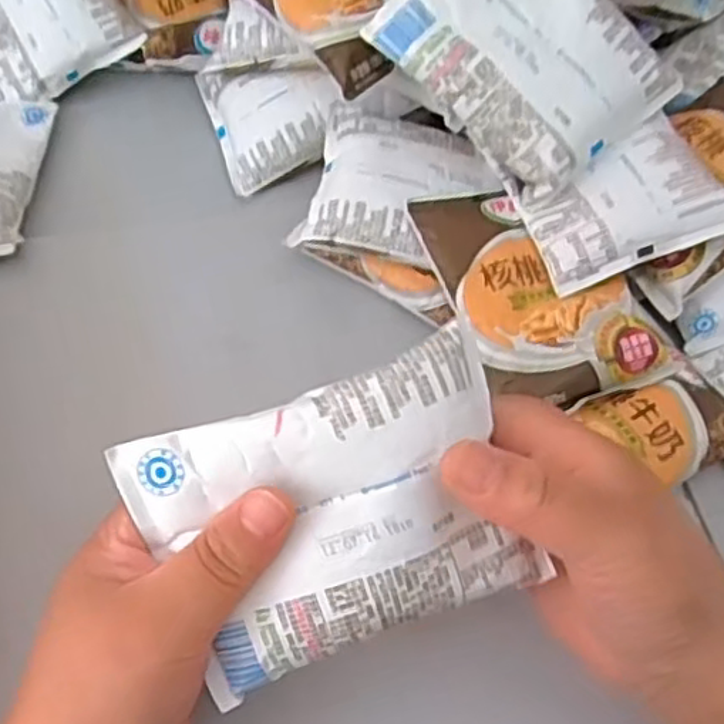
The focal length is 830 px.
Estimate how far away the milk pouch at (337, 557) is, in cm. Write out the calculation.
Edge pixels: (131, 522), (489, 389)
True size ≈ 13.0 cm
Apparent size = √((489 - 131)² + (522 - 389)²) = 382 px
Distance from the camera = focal length · true size / apparent size = 830 · 13.0 / 382 = 28.2 cm
